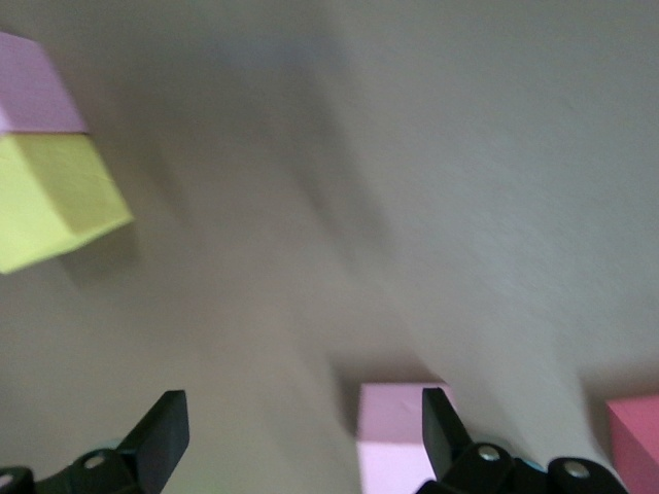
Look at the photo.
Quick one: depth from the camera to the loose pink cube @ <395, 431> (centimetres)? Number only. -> 24.7
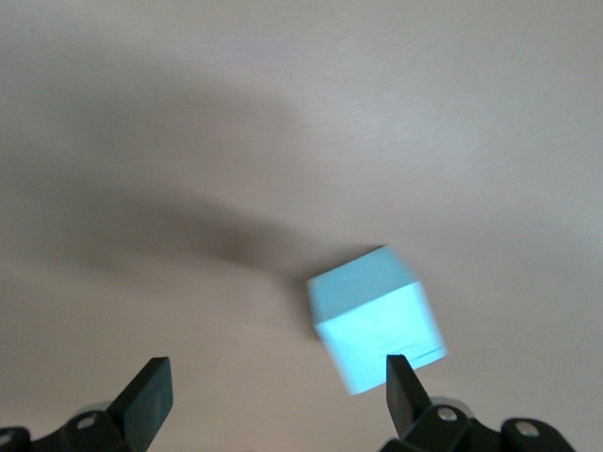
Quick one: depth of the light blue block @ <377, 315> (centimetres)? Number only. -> 21.2
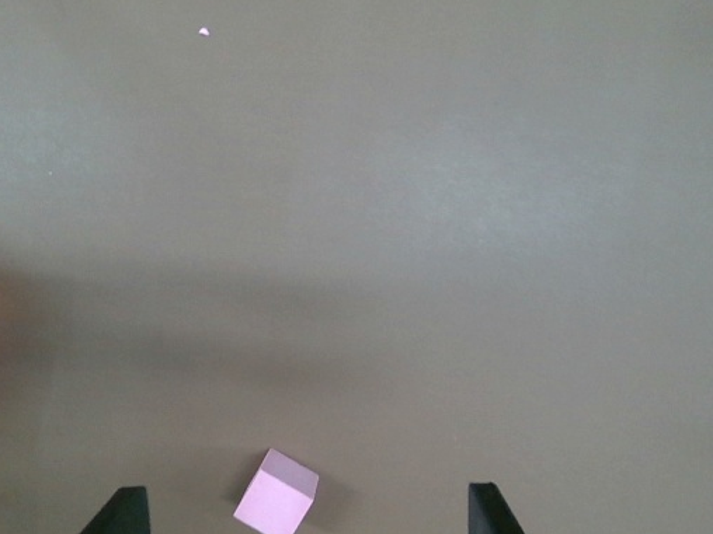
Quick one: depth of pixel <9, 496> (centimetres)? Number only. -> 61.3
